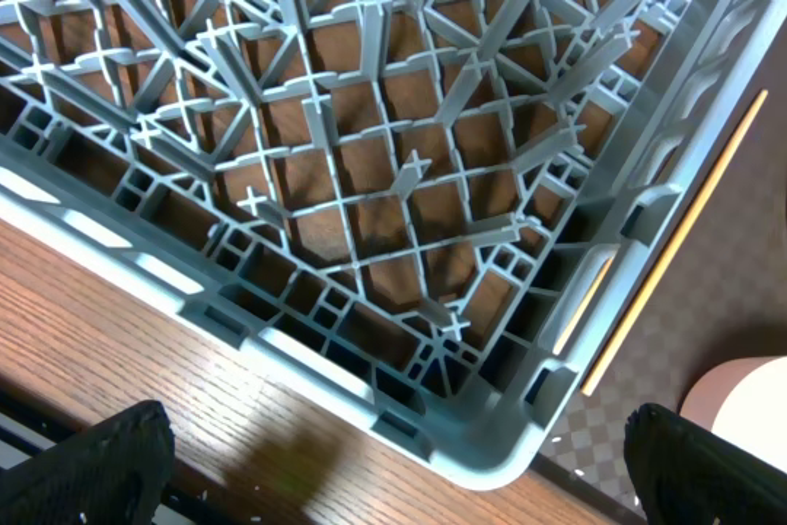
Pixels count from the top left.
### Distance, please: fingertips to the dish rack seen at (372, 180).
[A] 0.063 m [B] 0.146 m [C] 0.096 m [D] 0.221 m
[D] 0.221 m

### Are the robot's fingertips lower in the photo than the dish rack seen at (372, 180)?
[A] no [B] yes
[B] yes

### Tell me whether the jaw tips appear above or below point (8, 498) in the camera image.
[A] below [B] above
[B] above

